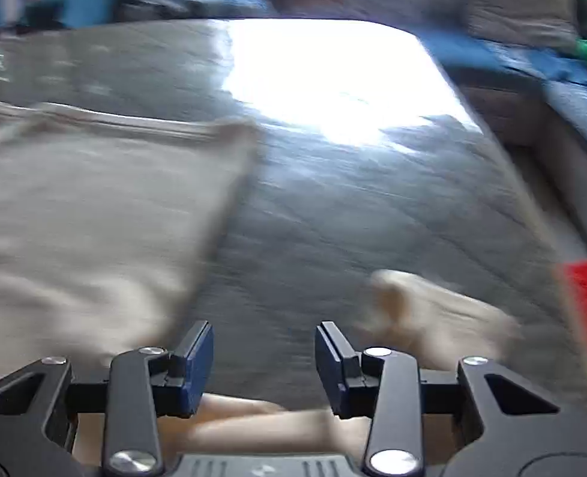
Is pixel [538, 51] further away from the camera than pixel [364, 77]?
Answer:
yes
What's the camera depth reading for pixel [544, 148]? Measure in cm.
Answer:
147.4 centimetres
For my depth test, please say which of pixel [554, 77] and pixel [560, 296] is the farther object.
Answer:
pixel [554, 77]
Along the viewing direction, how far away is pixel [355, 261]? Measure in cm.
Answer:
23.7 centimetres
